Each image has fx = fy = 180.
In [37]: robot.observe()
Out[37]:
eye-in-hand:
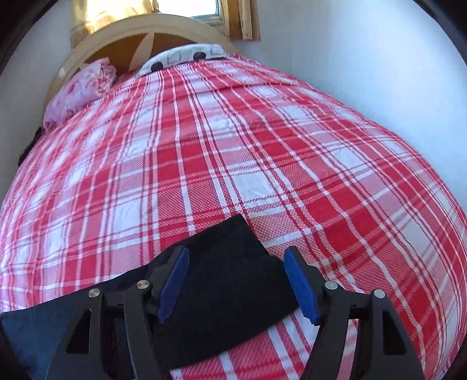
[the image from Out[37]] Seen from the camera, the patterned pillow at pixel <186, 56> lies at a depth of 79 centimetres.
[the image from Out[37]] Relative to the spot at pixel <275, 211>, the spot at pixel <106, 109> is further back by 29 centimetres.
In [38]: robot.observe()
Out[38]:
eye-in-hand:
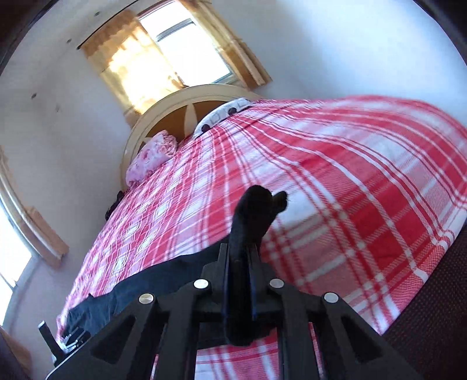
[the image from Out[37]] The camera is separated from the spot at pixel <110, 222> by 20 centimetres.
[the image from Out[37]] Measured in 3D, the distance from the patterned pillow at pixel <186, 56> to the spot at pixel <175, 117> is 82 centimetres.
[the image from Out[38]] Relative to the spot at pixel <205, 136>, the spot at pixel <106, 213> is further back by 39 centimetres.
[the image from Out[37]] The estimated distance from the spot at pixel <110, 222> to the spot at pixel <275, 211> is 21 centimetres.
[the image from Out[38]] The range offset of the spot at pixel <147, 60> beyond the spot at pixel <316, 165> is 106 centimetres.
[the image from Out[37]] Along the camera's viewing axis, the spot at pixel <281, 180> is 23 centimetres out.
